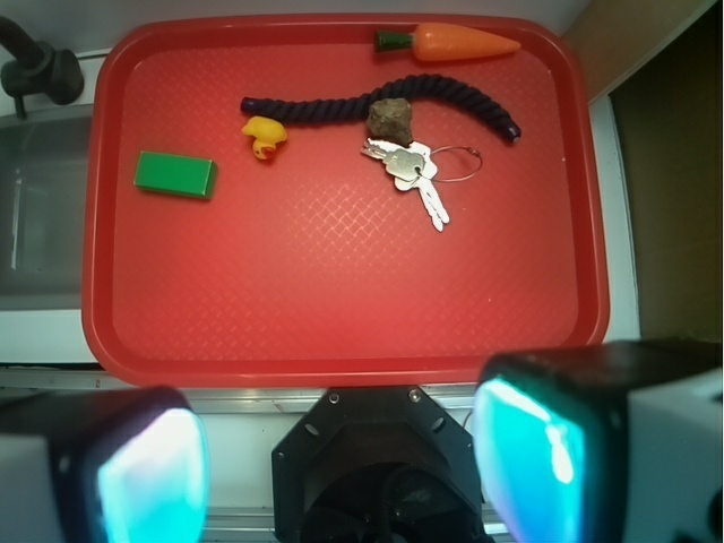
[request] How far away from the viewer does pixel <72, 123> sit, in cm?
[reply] 30.6 cm
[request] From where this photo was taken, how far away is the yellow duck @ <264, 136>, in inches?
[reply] 11.0 in
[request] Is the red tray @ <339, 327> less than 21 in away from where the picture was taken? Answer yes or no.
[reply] Yes
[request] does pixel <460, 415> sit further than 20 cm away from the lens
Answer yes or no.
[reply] Yes
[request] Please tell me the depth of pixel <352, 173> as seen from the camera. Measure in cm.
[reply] 30.1 cm
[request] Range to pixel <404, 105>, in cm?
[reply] 27.9 cm
